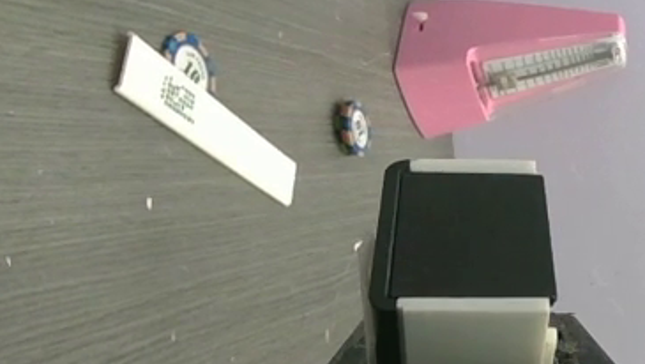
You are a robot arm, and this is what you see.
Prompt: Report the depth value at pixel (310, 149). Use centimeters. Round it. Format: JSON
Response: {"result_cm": 52}

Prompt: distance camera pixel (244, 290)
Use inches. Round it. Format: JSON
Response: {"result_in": 17}

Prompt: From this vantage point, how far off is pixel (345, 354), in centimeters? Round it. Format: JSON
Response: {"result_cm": 12}

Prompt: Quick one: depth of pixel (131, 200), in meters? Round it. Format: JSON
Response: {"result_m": 0.36}

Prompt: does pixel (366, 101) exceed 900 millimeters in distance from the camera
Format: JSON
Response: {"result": false}

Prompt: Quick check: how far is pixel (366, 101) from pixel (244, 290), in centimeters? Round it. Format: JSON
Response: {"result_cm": 24}

